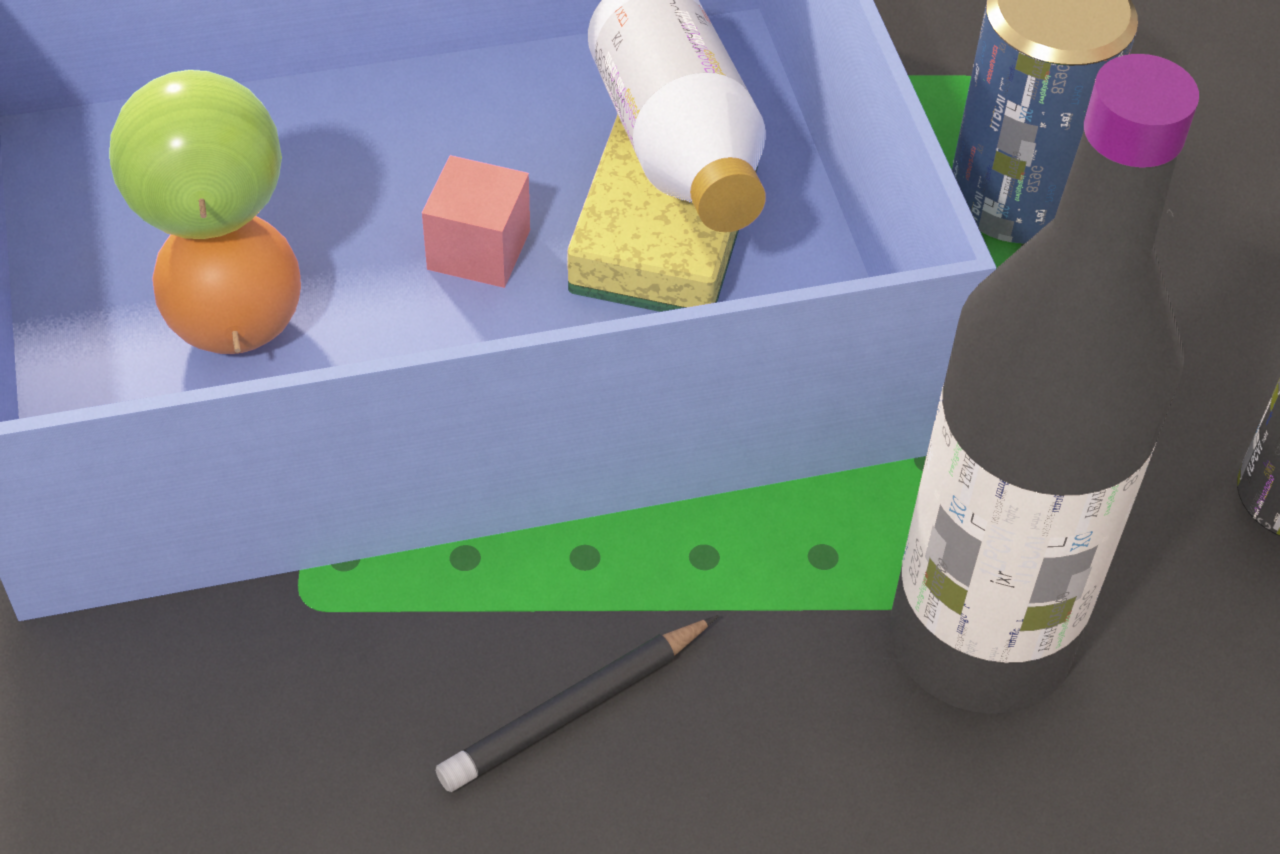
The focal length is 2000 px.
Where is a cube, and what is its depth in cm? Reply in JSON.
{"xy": [476, 221], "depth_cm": 89.9}
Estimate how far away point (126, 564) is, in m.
0.802
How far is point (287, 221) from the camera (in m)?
0.948
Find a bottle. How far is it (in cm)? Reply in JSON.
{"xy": [1049, 415], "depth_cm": 65.1}
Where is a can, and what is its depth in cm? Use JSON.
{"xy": [1032, 106], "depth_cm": 88.0}
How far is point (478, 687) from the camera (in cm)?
80.2
